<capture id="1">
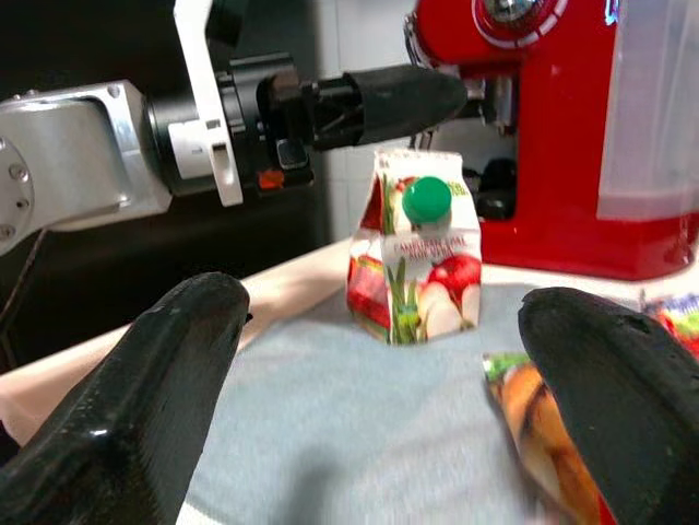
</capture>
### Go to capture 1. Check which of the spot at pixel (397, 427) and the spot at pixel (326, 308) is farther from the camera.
the spot at pixel (326, 308)

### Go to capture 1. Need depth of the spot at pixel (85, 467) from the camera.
about 5 centimeters

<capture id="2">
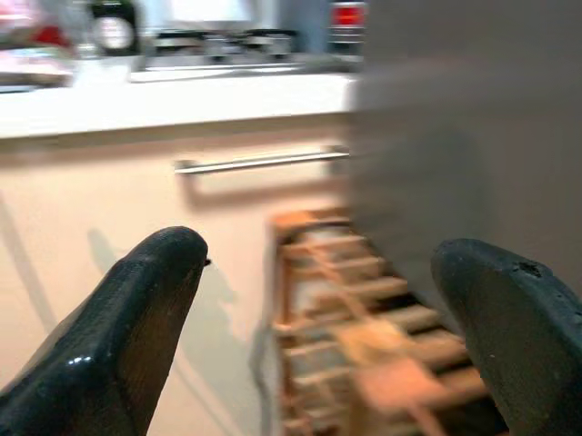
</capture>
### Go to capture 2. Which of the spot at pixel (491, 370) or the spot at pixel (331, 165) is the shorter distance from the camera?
the spot at pixel (491, 370)

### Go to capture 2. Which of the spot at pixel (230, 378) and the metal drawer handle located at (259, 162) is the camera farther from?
the spot at pixel (230, 378)

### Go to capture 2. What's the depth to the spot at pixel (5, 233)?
about 42 centimeters

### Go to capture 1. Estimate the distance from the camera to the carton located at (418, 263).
about 28 centimeters

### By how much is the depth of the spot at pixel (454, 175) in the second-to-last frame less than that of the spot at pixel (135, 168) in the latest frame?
13 centimeters

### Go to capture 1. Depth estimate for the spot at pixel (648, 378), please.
about 6 centimeters

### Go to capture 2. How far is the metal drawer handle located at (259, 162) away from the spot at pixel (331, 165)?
about 9 centimeters

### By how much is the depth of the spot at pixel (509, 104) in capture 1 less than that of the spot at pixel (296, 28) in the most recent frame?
36 centimeters

